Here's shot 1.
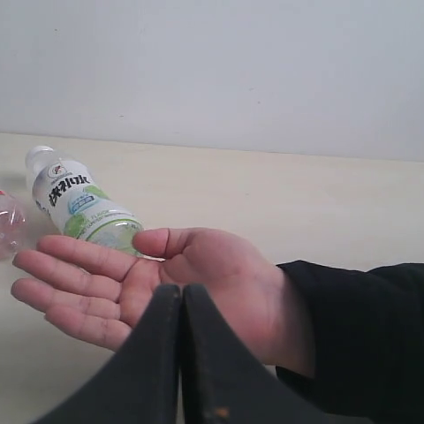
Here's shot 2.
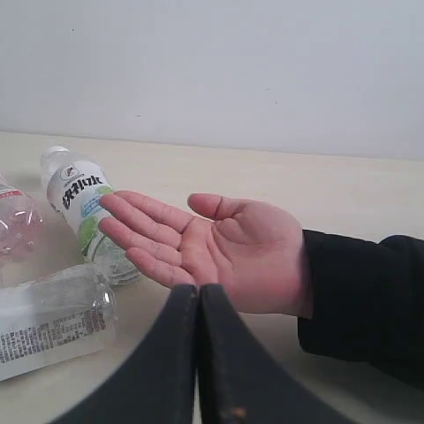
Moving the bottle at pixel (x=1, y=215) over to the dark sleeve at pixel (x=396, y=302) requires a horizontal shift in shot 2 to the right.
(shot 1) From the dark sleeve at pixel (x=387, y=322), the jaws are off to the left as seen in the photo.
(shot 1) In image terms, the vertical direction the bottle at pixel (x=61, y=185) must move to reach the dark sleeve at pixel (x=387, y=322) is down.
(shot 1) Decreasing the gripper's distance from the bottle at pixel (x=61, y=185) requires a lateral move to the left.
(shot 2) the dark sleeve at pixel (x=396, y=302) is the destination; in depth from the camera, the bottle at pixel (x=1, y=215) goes closer
